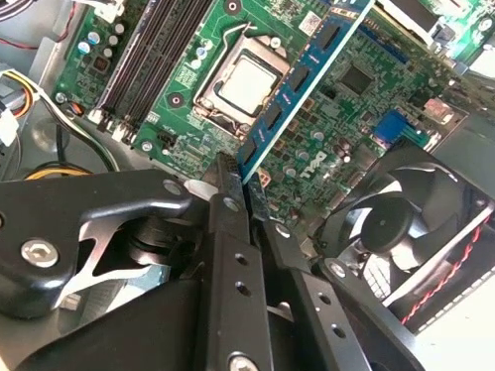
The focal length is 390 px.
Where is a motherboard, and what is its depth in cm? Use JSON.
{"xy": [362, 82], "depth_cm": 28.7}
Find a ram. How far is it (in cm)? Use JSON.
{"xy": [303, 66], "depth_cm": 14.8}
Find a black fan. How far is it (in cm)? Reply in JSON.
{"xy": [402, 221], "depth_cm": 22.1}
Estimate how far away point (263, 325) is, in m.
0.076
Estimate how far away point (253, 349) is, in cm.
6.9
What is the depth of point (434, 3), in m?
0.258
